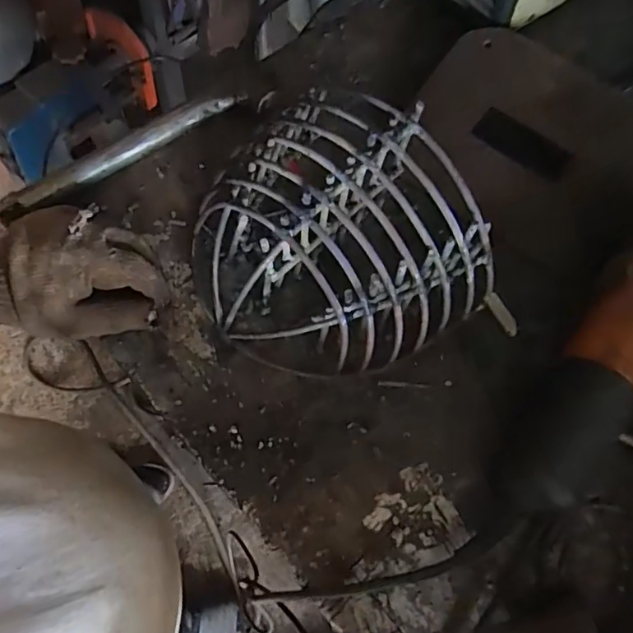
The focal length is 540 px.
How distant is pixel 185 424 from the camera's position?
0.398 metres

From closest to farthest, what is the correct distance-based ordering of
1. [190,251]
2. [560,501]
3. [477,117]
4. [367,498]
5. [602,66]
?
[560,501]
[367,498]
[190,251]
[477,117]
[602,66]

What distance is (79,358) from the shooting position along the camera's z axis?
1308 mm

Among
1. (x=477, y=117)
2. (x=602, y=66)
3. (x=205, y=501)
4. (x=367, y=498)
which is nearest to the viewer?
(x=367, y=498)

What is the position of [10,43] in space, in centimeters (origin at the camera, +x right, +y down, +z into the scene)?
(-64.2, -57.1, 110.7)

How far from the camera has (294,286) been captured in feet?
1.499

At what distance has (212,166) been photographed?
493mm

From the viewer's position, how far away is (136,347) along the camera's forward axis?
41.3 cm

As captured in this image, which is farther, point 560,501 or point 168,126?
point 168,126

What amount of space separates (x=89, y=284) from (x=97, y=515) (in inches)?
6.40

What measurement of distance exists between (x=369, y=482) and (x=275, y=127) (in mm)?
279

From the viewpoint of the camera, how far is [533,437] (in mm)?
422

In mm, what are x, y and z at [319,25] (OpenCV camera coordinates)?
(2, -303, 566)

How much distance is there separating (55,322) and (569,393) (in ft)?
1.256

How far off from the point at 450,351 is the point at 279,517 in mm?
190

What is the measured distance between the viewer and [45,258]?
36.1 cm

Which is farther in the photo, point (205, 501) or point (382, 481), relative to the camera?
point (205, 501)

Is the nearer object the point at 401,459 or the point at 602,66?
the point at 401,459

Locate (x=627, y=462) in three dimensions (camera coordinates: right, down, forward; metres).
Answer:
(0.237, 0.112, 0.428)

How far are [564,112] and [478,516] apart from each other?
39.3cm

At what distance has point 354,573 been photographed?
1.245 feet

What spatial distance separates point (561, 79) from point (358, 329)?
0.318 meters

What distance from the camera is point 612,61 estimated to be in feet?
1.935
